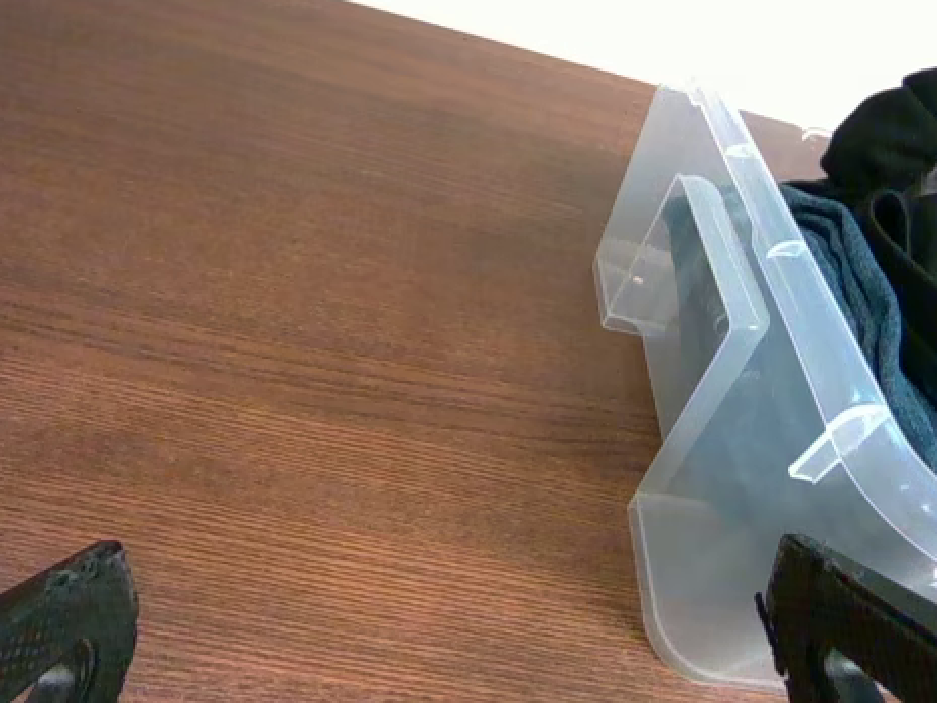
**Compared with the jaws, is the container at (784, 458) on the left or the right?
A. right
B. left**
A

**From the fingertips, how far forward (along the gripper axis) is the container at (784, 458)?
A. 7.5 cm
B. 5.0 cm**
A

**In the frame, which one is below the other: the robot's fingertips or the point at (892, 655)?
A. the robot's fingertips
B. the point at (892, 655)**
B

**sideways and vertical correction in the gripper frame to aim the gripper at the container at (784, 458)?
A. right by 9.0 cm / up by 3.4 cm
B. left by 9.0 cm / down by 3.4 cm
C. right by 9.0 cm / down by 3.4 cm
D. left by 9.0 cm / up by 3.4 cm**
C

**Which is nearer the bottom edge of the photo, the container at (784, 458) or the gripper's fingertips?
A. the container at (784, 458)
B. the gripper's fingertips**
B

